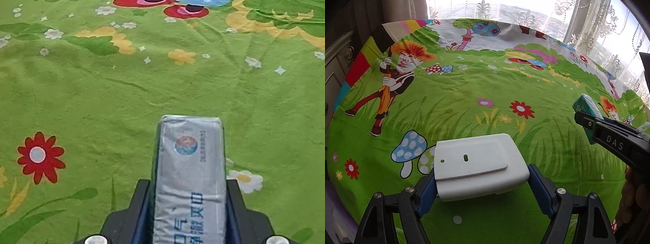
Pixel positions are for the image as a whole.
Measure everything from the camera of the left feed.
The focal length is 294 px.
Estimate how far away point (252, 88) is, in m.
0.197
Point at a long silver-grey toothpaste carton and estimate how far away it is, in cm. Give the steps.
Position in the image: (190, 196)
Endpoints: (153, 208), (226, 212)
Size in pixels = √((226 − 153)² + (212 − 208)²) = 73 px
Actual size ≈ 2.5 cm
Depth = focal length × actual size ÷ size in pixels = 294 × 2.5 ÷ 73 = 10.1 cm
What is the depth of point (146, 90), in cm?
20.0
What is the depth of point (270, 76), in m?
0.203
